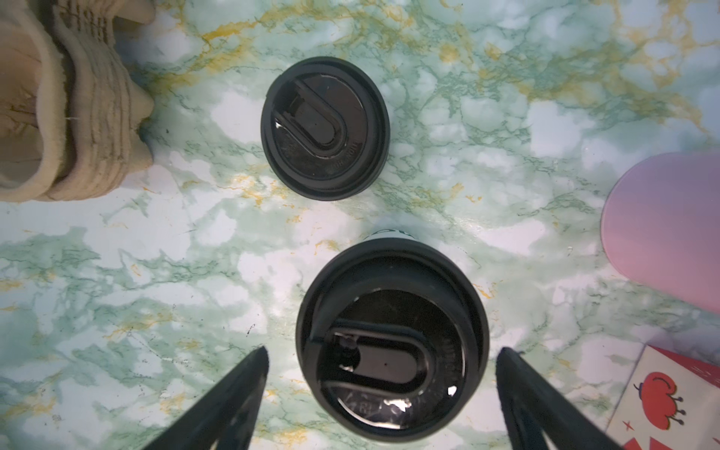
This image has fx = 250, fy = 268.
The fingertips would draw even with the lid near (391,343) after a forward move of 8 mm.
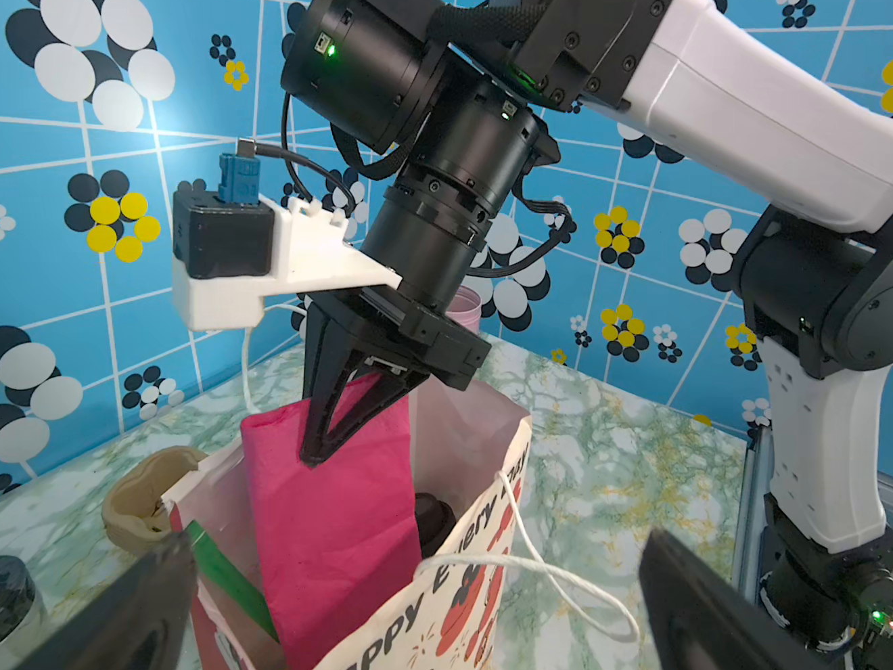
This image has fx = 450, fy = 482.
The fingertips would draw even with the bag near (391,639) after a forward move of 57 mm.
